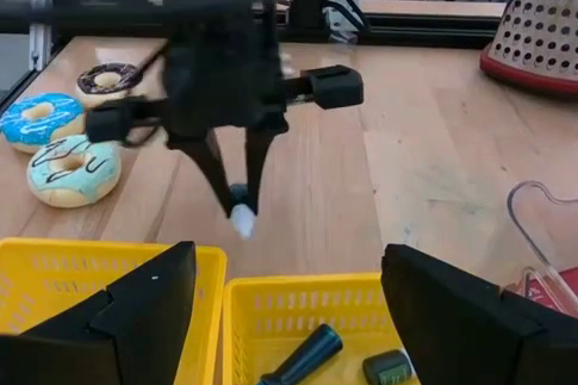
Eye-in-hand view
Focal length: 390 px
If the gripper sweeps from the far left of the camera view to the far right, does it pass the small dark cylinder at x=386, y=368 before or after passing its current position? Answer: After
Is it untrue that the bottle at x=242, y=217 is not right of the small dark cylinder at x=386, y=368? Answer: No
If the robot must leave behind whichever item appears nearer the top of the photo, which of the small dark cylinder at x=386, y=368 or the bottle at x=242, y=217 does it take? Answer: The small dark cylinder
